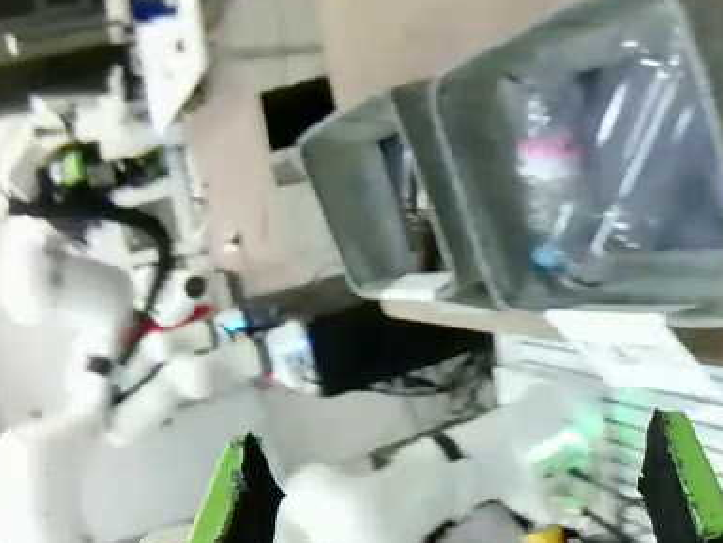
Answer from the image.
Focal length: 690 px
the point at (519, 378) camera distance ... 1.01 meters
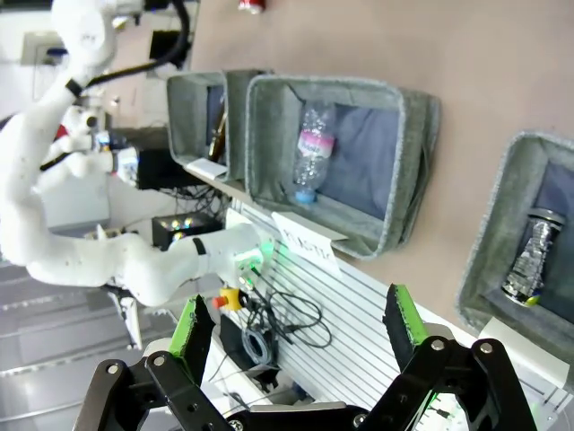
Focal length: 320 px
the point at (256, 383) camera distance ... 0.98 meters
